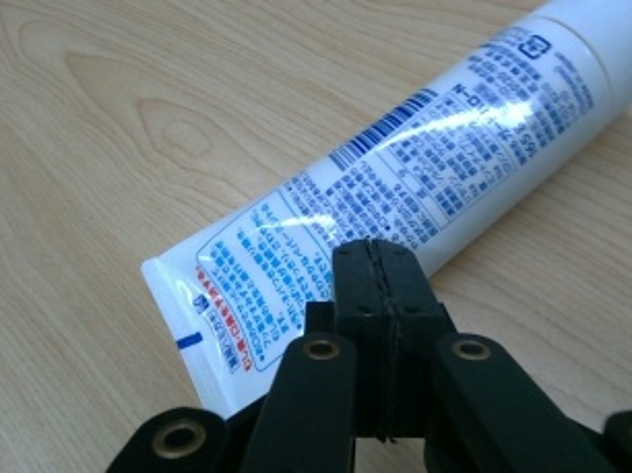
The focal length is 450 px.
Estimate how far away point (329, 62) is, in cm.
17.3
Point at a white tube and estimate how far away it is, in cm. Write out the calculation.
Location: (418, 182)
Endpoints: (382, 118), (464, 245)
Apparent span = √((464 − 382)² + (245 − 118)²) = 151 px
Real span ≈ 4.1 cm
Distance from the camera = focal length × real span / apparent span = 450 × 4.1 / 151 = 12.2 cm
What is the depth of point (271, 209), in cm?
12.0
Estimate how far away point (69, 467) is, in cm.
12.3
